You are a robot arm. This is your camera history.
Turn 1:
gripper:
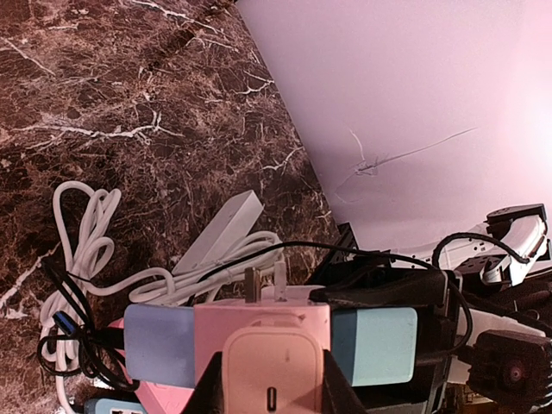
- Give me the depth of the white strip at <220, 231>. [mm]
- The white strip at <220, 231> sits about 343 mm away.
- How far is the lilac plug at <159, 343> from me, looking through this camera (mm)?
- Somewhere near 125 mm.
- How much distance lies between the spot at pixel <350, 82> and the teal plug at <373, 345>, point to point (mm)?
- 658 mm or so.
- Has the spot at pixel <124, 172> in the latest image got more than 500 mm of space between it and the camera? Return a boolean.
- false
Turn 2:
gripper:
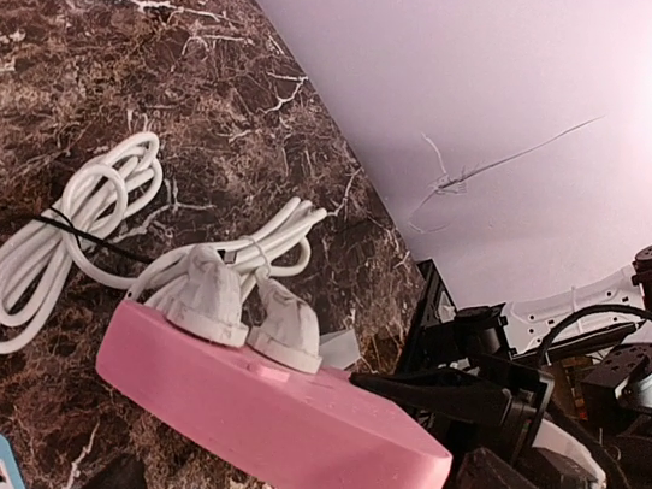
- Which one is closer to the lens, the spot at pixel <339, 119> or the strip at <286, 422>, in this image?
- Pretty sure it's the strip at <286, 422>.
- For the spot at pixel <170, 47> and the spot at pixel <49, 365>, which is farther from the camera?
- That's the spot at pixel <170, 47>.
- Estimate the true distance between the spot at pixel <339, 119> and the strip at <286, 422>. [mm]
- ~663 mm
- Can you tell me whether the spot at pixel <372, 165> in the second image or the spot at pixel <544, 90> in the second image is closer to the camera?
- The spot at pixel <544, 90> in the second image is the nearer one.
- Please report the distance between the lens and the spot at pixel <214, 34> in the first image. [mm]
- That's 523 mm.
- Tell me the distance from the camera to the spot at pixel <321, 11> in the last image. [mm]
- I'd say 639 mm.
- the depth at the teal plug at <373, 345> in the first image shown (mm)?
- Roughly 127 mm.
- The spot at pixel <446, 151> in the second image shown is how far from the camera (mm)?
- 695 mm or so.
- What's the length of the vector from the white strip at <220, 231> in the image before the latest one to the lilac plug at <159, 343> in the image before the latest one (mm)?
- Roughly 222 mm in a straight line.
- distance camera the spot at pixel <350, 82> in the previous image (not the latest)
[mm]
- About 652 mm.
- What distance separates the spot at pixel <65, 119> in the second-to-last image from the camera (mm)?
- I'd say 257 mm.
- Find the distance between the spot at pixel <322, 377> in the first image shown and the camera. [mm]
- Approximately 74 mm.
